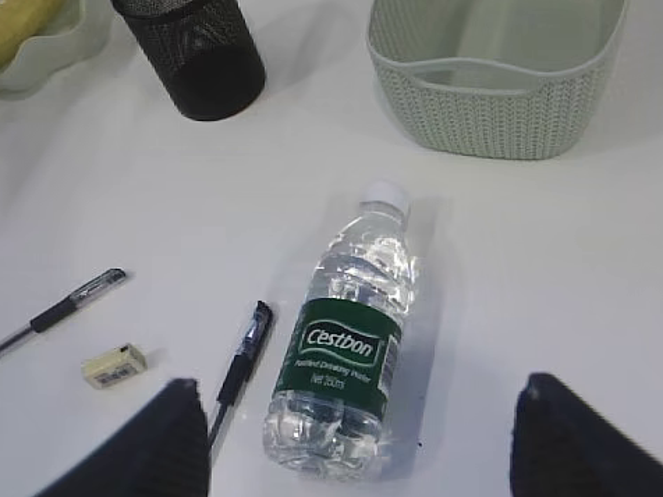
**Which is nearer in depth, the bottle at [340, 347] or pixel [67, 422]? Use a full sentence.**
Of the bottle at [340, 347] and pixel [67, 422], nearest the camera position is the bottle at [340, 347].

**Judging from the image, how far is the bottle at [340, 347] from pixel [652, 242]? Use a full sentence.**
As the crow flies, the bottle at [340, 347] to pixel [652, 242] is 20cm.

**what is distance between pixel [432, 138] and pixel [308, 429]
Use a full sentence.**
The real-world distance between pixel [432, 138] and pixel [308, 429] is approximately 22cm.

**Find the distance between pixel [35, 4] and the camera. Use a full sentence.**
The camera depth at pixel [35, 4] is 64cm.

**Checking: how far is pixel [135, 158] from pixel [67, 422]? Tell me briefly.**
Straight-line distance, pixel [135, 158] to pixel [67, 422]: 21cm.

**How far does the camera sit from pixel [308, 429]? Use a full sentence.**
From the lens, pixel [308, 429] is about 34cm away.

